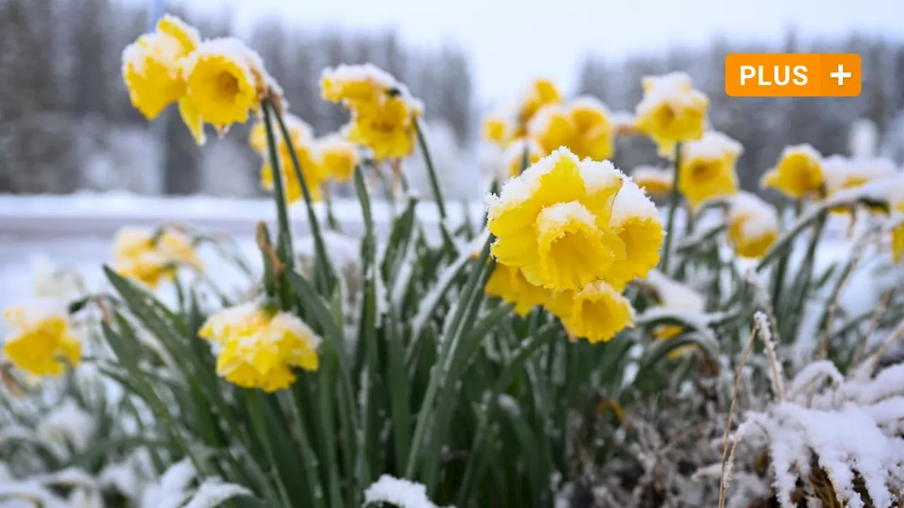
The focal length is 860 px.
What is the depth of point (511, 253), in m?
0.40
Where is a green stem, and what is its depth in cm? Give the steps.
Position in the image: (445, 358)
Edge pixels: (406, 478), (489, 235)
Span in pixels = √((489 - 406)² + (478 - 235)²) = 257 px
Physical span ≈ 16.6 cm
Depth = focal length × physical span / span in pixels = 860 × 16.6 / 257 = 55.5 cm
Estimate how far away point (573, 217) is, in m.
0.37
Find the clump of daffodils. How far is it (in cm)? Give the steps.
Position in the image: (574, 238)
Edge pixels: (532, 166), (623, 327)
Span in pixels = √((623 - 532)² + (327 - 166)²) = 185 px
Physical span ≈ 8.5 cm
Depth = focal length × physical span / span in pixels = 860 × 8.5 / 185 = 39.5 cm
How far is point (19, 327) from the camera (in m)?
0.76
